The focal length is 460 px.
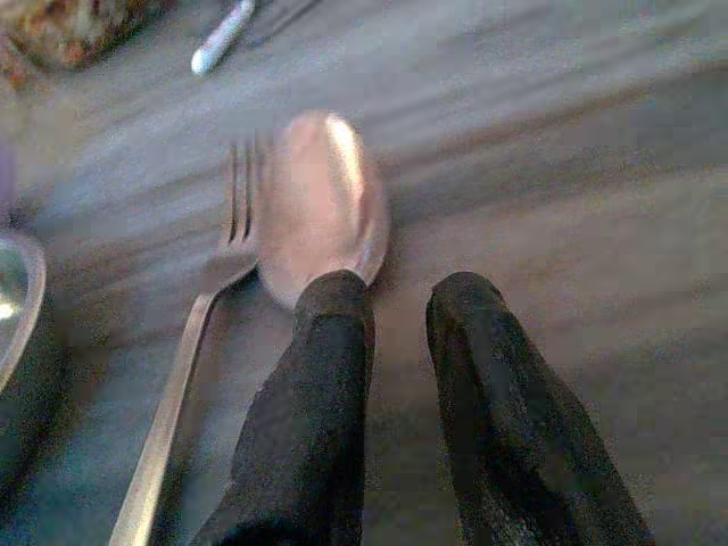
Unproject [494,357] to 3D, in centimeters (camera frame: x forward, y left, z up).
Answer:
(6.9, -1.9, -1.4)

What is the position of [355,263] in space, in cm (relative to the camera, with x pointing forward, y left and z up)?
(12.5, 0.3, 0.1)

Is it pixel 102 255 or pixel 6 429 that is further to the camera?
pixel 102 255

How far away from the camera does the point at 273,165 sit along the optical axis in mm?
149

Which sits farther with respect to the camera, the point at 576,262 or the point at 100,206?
the point at 100,206

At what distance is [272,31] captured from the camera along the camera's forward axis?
11.06 inches

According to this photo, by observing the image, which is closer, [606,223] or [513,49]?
[606,223]

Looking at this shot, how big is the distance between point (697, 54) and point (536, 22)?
0.063 m

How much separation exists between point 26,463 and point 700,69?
218mm

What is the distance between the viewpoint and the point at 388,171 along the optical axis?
152 mm

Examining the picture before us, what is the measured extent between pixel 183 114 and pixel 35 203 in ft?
0.286

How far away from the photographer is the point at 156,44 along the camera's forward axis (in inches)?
13.91

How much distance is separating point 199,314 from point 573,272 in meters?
0.100

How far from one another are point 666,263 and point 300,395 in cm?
8.6

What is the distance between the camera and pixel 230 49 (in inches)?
11.29

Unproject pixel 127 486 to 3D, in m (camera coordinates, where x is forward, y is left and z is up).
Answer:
(0.109, 0.057, -0.053)

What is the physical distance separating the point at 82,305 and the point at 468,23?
0.192 metres

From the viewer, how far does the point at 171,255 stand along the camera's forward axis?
162 mm

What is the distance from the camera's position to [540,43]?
17.0 cm

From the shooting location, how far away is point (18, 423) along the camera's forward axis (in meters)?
0.113

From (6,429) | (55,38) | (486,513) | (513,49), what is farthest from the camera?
(55,38)

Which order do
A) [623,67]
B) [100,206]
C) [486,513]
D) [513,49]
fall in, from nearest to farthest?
[486,513] < [623,67] < [513,49] < [100,206]

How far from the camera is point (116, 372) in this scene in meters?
0.134
